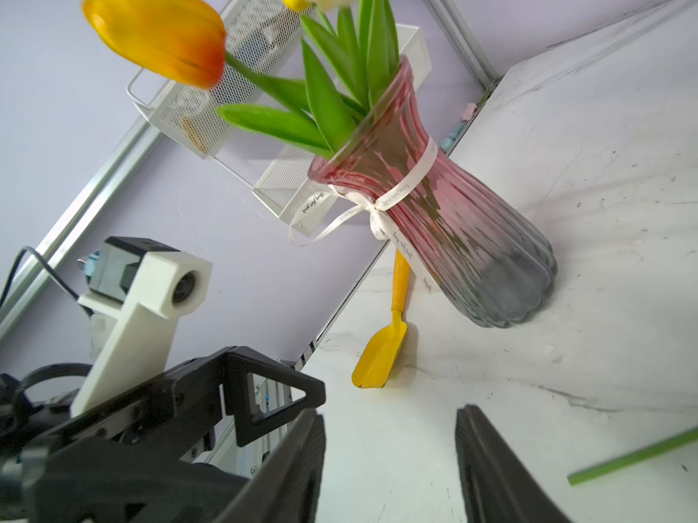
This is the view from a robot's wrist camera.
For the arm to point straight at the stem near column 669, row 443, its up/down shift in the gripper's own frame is 7.4 centimetres down.
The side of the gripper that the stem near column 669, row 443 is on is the right.
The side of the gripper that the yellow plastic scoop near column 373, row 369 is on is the left.
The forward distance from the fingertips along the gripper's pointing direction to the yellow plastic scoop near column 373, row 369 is 20.6 centimetres.
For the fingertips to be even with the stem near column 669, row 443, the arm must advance 4.2 centimetres.
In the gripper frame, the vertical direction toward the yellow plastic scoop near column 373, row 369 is down.
